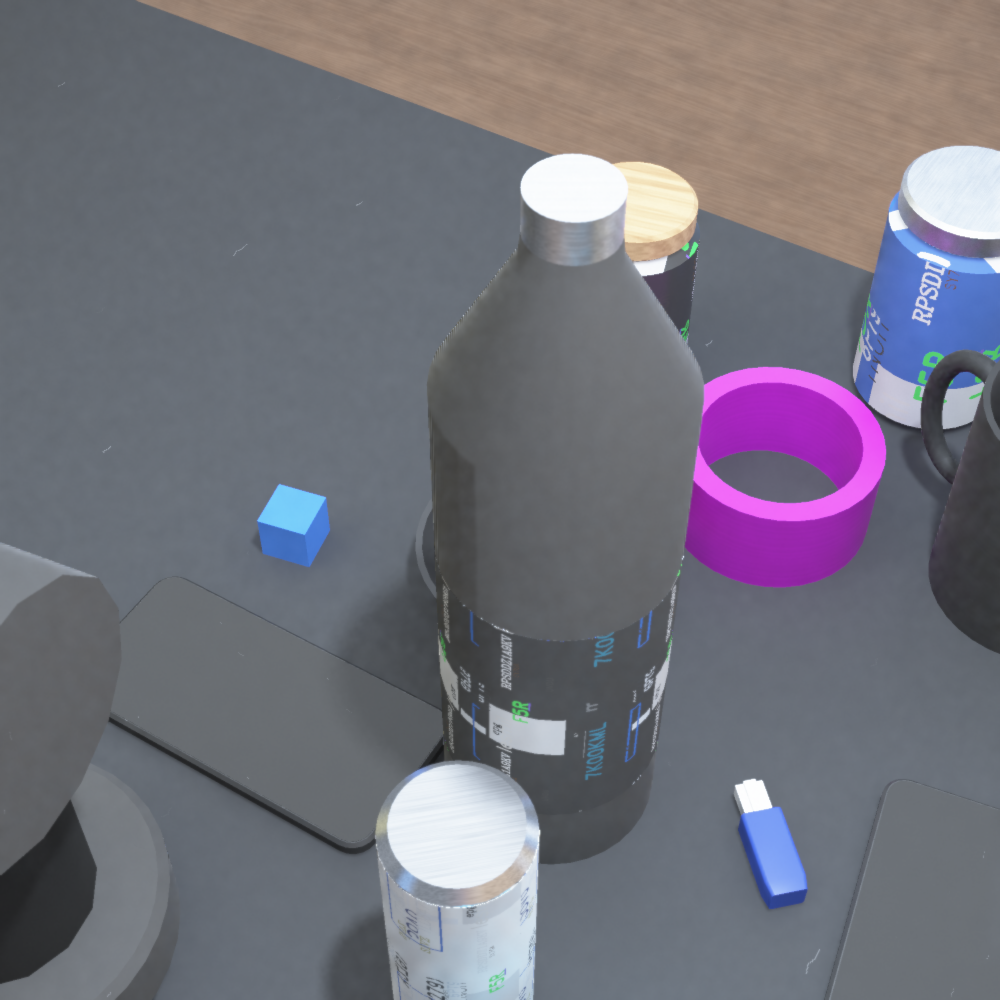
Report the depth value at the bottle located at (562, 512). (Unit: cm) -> Depth: 49.9 centimetres.
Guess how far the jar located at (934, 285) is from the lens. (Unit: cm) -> I'd say 75.2 centimetres.
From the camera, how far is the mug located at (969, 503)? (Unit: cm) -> It's roughly 70.2 centimetres from the lens.
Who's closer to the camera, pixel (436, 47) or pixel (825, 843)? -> Pixel (825, 843) is closer.
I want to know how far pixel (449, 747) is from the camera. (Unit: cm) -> That's 65.1 centimetres.
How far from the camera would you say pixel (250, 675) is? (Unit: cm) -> 71.8 centimetres.
